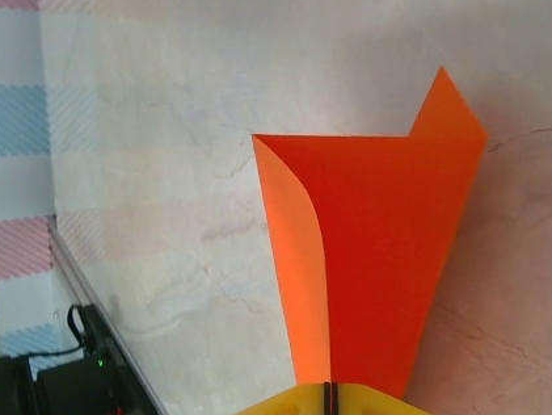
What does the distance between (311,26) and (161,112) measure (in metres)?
0.160

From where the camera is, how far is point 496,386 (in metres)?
0.139

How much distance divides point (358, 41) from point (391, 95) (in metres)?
0.023

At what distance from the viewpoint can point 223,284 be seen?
282 millimetres

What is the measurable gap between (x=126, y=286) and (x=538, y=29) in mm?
397

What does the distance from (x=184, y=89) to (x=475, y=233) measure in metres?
0.200

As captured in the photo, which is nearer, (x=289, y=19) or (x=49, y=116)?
(x=289, y=19)

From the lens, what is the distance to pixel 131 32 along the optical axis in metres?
0.352

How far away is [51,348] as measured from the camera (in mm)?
806

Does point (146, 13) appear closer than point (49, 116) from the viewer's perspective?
Yes

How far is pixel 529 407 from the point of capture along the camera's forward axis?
130 millimetres

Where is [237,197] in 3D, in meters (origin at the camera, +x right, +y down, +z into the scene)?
(-0.018, -0.005, 0.256)

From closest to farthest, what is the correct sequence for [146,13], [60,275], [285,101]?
1. [285,101]
2. [146,13]
3. [60,275]

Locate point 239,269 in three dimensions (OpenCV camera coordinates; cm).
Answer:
(-1.8, 3.2, 26.5)

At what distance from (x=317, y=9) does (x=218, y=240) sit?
0.452 feet

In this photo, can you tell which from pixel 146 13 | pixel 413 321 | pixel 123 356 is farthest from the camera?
pixel 123 356

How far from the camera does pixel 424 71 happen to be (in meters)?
0.147

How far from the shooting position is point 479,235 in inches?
5.42

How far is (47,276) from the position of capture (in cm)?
76.4

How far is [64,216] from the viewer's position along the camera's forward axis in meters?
0.635

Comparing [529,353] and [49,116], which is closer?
[529,353]

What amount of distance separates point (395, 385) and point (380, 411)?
0.055 m

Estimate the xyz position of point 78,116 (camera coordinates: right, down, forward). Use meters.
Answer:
(-0.187, -0.086, 0.509)
